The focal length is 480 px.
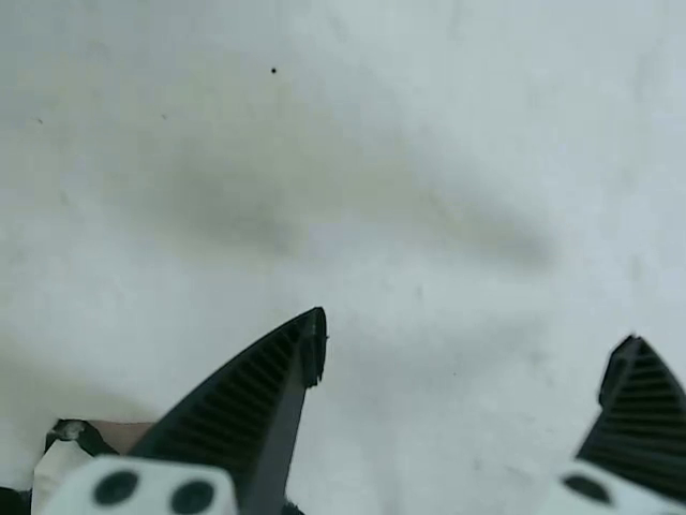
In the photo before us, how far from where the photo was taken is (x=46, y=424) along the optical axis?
8.11 inches

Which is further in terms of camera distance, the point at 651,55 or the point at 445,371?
the point at 445,371

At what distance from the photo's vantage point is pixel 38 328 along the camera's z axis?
0.175 m

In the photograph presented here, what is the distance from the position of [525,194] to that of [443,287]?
0.035 m

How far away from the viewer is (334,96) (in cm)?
11.8

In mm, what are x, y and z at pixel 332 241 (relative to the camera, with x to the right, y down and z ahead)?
(-6, -5, 139)

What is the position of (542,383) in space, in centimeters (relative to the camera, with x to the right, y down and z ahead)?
(6.1, 4.0, 15.5)

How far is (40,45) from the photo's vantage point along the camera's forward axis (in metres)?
0.122

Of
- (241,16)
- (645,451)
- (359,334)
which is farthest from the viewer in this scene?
(359,334)

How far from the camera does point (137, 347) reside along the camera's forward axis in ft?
0.568

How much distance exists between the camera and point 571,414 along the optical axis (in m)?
0.161

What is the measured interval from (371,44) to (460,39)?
20mm

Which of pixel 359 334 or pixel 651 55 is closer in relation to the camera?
pixel 651 55

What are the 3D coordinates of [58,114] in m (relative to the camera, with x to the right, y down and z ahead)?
(-0.079, -0.039, 0.131)

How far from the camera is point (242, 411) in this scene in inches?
3.69

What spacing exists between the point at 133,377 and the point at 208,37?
0.127 m

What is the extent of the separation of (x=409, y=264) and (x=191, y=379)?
0.095 m

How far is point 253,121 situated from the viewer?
124mm

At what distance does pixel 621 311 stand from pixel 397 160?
7.7cm

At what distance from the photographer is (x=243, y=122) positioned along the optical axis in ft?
0.409

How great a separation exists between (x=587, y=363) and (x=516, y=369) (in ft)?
0.069

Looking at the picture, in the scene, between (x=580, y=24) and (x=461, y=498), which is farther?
(x=461, y=498)

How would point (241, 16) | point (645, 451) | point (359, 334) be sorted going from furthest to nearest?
point (359, 334)
point (241, 16)
point (645, 451)
